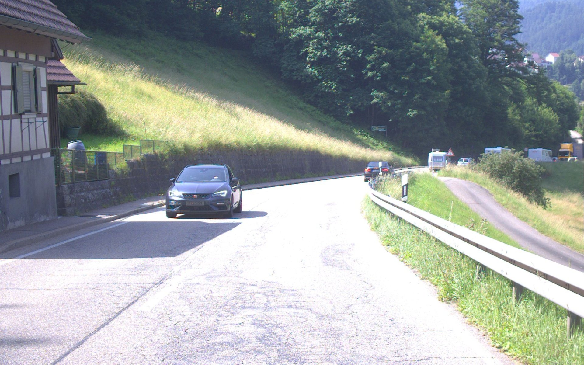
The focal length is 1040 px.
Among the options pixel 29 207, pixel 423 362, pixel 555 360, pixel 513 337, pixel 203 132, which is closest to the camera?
pixel 555 360

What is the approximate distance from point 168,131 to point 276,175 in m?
17.8

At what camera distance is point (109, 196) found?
1251 inches

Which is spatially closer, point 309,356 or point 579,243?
point 309,356

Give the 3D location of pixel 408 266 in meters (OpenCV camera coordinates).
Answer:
(1.78, 1.31, 15.69)

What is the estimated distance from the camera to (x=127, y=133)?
46.9 metres

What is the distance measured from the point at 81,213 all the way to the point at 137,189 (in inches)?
412

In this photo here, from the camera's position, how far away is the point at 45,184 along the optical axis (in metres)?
23.5

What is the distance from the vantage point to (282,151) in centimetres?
6878

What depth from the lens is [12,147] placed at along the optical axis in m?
21.4

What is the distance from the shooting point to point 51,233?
67.3 ft

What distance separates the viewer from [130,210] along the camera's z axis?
3068 cm

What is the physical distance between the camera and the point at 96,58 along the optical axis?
7058 centimetres

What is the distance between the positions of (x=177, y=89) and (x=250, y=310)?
206ft

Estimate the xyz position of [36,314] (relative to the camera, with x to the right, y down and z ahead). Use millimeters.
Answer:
(-2493, 1330, 10267)

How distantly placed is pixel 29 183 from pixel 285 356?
15.1m

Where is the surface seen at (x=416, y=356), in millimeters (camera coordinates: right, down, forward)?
(1006, 1411, 8310)

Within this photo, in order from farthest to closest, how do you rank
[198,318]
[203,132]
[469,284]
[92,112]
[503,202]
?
[503,202] → [203,132] → [92,112] → [469,284] → [198,318]

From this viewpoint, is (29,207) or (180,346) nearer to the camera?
(180,346)

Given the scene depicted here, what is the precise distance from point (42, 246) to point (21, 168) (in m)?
3.48

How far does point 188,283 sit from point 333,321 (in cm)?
330

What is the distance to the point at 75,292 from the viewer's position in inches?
477

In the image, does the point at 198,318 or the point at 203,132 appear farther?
the point at 203,132
